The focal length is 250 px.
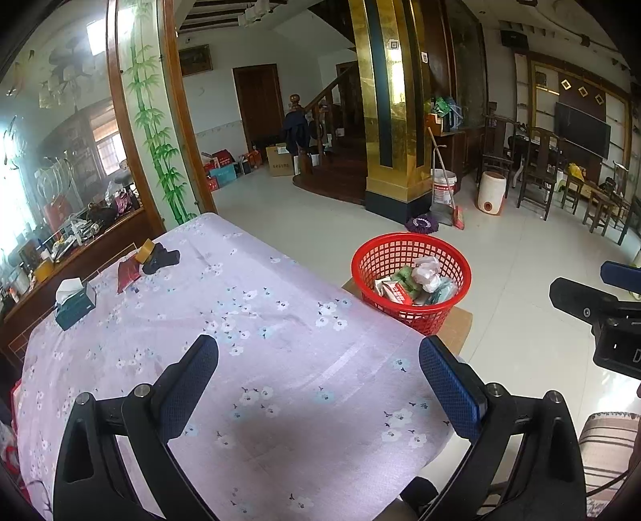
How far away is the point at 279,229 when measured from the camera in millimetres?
2260

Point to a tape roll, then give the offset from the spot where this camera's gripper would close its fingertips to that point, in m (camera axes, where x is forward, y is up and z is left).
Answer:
[146,250], offset (0.452, 0.081, 0.495)

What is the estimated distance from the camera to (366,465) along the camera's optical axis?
7.37 inches

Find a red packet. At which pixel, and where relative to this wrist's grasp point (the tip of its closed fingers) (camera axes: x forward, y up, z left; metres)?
(128, 275), offset (0.396, 0.011, 0.522)

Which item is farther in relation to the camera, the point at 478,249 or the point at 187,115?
the point at 478,249

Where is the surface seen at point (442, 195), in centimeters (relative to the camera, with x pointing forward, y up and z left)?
(206.1, 67.3, -116.7)

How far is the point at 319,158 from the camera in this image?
3090mm

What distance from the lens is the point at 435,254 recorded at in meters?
0.451

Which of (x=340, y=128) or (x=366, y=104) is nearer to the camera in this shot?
(x=366, y=104)

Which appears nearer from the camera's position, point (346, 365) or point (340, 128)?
point (346, 365)

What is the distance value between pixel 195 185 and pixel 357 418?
108.3 cm

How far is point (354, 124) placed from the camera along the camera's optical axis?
119.09 inches

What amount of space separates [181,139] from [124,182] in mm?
314

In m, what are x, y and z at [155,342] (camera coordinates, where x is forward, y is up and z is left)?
(0.362, -0.138, 0.298)

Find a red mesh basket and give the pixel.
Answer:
(410, 276)

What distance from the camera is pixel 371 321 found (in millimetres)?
343

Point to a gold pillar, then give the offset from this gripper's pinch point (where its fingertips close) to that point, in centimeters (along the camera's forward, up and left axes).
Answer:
(395, 104), offset (137.1, 125.1, -57.5)

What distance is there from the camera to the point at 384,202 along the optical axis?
2.103 meters

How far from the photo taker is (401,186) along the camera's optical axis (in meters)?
1.897

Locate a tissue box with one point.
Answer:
(74,301)

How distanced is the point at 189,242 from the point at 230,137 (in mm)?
4333

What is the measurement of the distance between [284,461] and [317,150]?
347.5cm
